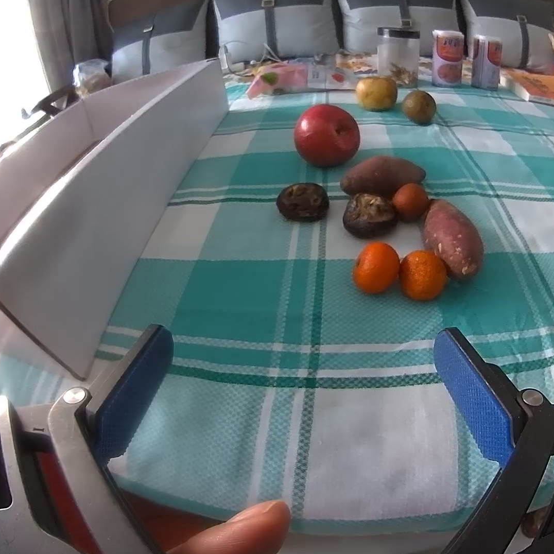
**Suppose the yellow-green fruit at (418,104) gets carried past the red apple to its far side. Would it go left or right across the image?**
left

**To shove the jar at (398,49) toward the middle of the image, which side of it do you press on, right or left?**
right

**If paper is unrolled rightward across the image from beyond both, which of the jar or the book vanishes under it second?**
the book

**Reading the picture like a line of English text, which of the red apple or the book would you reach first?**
the red apple

